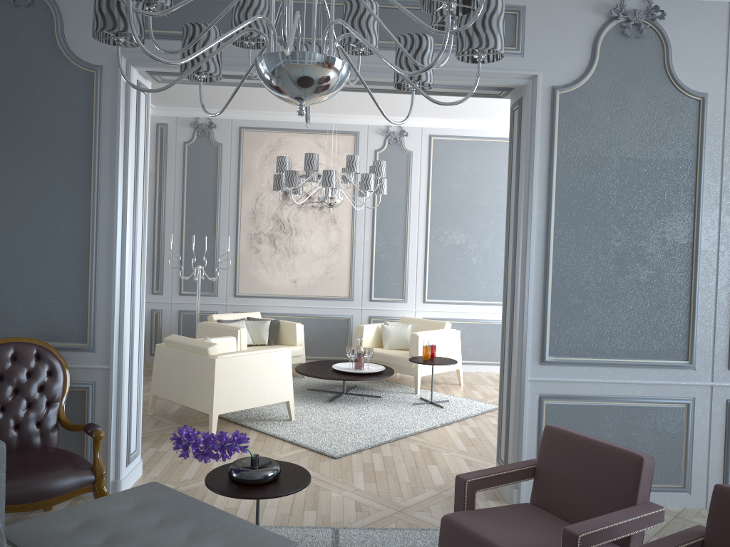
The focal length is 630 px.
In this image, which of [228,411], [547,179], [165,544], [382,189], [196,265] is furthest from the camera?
[196,265]

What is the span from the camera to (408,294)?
6.92 m

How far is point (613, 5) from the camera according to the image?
3265 millimetres

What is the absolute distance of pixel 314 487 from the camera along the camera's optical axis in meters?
3.44

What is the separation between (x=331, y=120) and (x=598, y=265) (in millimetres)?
4175

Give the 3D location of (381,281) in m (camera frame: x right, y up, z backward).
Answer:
(0.18, -0.21, -6.90)

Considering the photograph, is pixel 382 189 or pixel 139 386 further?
pixel 382 189

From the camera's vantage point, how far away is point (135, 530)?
80.6 inches

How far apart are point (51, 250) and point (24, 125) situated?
64 centimetres

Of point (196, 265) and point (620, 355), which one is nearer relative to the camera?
point (620, 355)

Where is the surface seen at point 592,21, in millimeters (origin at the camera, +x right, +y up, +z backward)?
(1172, 1247, -3262)

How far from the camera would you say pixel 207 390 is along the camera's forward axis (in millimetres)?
4259

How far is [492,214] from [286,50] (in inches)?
235

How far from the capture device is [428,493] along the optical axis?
11.2 feet

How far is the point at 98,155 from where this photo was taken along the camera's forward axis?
125 inches

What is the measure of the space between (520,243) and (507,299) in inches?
14.1

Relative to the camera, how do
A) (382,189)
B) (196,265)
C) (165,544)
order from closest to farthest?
(165,544)
(382,189)
(196,265)

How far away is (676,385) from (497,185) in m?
3.91

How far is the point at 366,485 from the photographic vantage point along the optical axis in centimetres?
350

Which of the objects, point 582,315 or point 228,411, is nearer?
point 582,315

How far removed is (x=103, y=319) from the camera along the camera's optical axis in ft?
10.5

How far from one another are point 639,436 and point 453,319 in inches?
144

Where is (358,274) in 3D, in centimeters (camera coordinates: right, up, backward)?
(-7, -13, -689)
